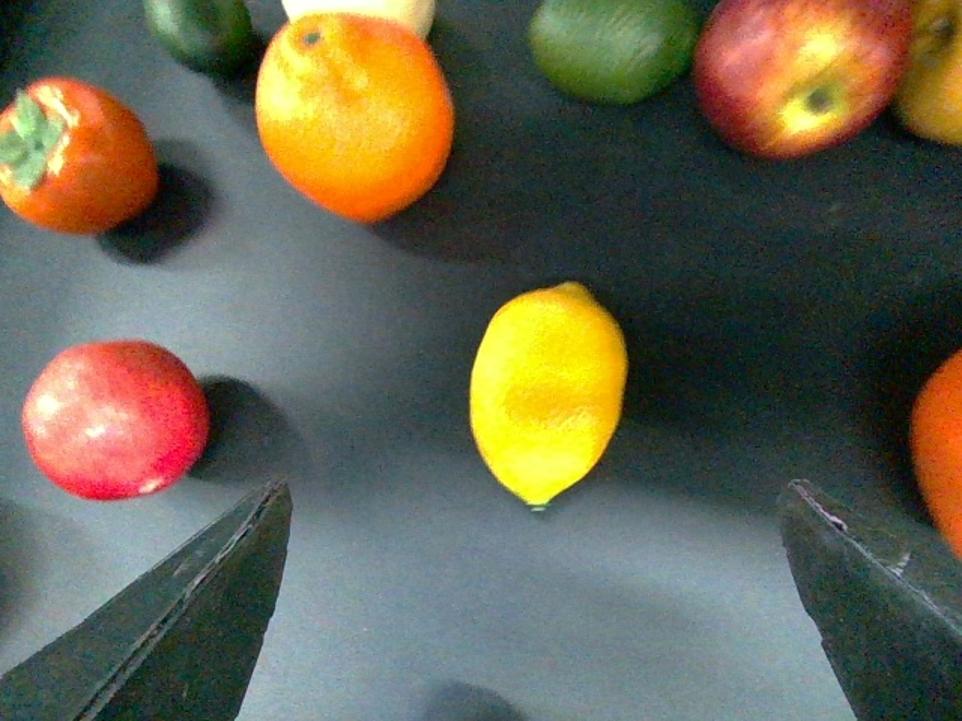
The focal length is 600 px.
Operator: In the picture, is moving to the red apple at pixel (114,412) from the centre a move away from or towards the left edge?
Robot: towards
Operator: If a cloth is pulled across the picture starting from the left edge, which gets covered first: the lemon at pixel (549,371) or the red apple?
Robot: the red apple
